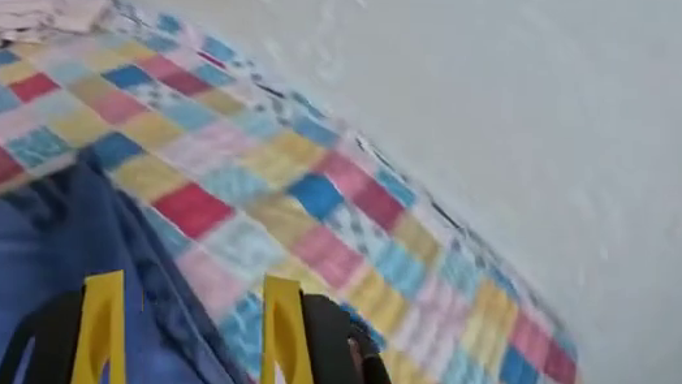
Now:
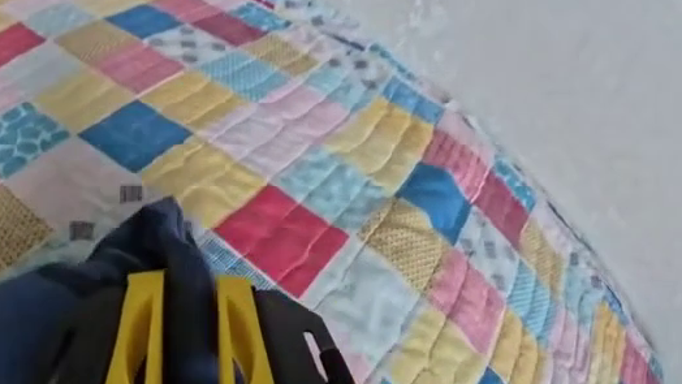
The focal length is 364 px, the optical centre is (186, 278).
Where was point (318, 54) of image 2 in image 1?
[248, 101]
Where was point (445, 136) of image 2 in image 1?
[335, 154]
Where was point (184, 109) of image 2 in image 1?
[146, 138]
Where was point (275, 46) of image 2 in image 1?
[217, 96]
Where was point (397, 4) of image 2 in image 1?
[311, 61]
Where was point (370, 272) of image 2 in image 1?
[248, 233]
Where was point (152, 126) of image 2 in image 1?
[124, 148]
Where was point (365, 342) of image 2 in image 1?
[237, 269]
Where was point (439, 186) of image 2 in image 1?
[316, 185]
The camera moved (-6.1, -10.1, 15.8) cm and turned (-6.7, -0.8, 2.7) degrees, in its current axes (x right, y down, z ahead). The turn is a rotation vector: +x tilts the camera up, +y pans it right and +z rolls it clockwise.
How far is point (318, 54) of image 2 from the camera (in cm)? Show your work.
In image 1: (248, 101)
Lens distortion: too large to triangulate
Depth ~ 37.8 cm
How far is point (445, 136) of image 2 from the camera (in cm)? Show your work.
In image 1: (335, 154)
Lens distortion: too large to triangulate
Depth ~ 32.5 cm
